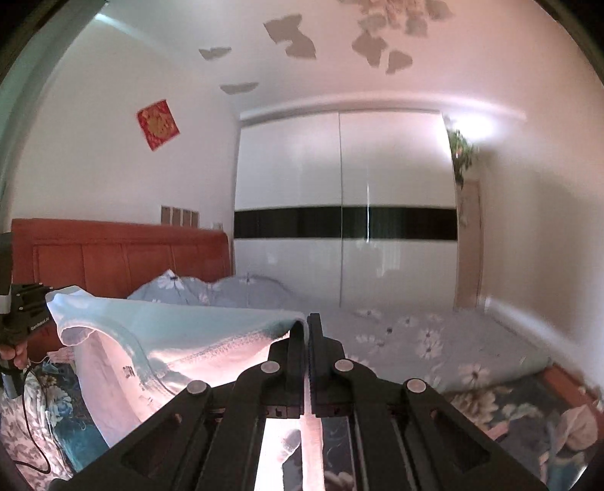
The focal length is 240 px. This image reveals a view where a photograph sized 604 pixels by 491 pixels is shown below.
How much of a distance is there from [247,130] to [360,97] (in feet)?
4.015

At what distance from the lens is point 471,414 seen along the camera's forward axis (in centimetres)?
43.2

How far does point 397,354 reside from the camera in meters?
0.867

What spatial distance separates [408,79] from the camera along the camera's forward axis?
1.494 m

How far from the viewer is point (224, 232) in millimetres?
2154

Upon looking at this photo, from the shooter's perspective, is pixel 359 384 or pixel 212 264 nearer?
pixel 359 384

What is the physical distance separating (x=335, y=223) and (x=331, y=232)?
0.090 meters

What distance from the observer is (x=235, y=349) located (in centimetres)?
10.7

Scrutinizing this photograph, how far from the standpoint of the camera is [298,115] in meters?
2.137

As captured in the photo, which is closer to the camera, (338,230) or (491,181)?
(338,230)

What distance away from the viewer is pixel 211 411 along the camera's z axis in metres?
0.060

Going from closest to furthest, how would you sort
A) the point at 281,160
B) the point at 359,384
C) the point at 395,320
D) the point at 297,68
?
the point at 359,384
the point at 395,320
the point at 297,68
the point at 281,160

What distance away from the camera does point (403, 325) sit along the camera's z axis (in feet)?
4.131

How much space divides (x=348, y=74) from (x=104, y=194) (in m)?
2.012

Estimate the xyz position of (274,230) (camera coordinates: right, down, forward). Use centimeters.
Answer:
(-25.5, -14.1, 216.5)

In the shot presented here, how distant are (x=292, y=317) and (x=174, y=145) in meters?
1.875

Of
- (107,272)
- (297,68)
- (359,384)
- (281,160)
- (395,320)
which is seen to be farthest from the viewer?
(281,160)

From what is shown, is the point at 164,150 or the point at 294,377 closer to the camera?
the point at 294,377

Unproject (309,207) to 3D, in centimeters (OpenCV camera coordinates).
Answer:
(6.9, -33.9, 207.8)

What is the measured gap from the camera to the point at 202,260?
1.660m

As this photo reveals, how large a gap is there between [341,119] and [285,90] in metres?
0.610

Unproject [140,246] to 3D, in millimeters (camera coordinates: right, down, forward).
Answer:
(-923, -9, 1118)

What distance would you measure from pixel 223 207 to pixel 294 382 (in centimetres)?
223.3
